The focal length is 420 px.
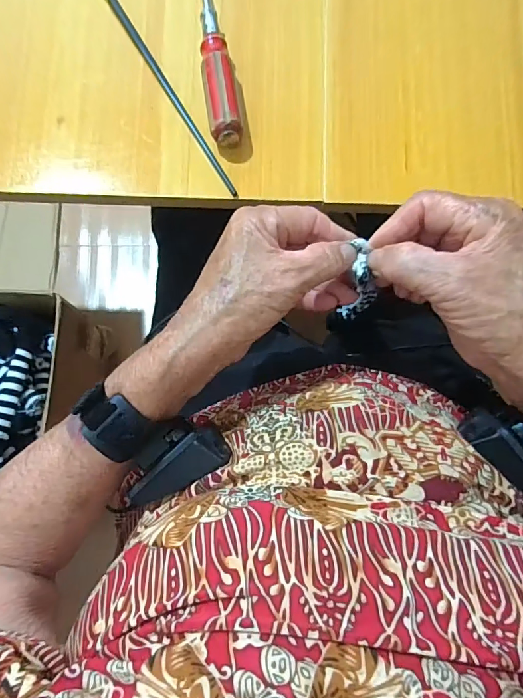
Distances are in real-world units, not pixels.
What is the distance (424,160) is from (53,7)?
32.9cm

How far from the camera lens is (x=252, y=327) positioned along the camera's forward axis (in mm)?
234

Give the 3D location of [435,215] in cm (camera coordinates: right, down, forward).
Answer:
(9.8, -7.5, 25.0)

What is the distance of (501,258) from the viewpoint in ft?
0.747

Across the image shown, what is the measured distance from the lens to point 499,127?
354mm

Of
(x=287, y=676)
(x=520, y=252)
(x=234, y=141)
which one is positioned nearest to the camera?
(x=287, y=676)

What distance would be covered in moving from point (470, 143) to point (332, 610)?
0.351m

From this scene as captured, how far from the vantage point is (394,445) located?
249 millimetres

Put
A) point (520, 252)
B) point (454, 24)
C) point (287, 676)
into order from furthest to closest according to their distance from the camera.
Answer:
point (454, 24), point (520, 252), point (287, 676)

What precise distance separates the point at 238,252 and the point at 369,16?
271mm

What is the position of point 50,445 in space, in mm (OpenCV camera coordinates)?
(-128, 59, 245)

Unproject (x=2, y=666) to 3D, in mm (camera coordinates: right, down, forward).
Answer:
(-114, 139, 169)

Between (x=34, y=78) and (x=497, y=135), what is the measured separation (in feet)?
1.220

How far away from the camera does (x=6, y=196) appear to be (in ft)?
1.044

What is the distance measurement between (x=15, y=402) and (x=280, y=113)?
1.480 ft

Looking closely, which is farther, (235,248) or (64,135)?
(64,135)

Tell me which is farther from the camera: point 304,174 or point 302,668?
point 304,174

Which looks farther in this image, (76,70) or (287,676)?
(76,70)

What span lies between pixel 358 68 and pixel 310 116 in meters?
0.058

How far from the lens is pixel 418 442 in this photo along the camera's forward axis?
0.254 metres

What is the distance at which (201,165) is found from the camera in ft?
1.106

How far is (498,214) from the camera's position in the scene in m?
0.237

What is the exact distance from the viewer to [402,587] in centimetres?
17.6
